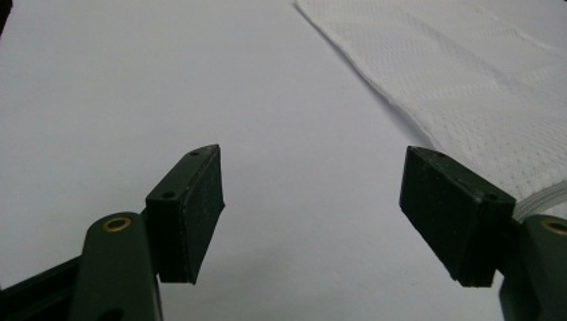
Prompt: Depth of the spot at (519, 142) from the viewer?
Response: Approx. 22.7 cm

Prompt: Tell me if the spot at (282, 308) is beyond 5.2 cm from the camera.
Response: Yes

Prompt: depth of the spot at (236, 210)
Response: Approx. 15.6 cm

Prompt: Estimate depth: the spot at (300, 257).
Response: Approx. 14.3 cm

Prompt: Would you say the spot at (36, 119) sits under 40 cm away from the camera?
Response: Yes

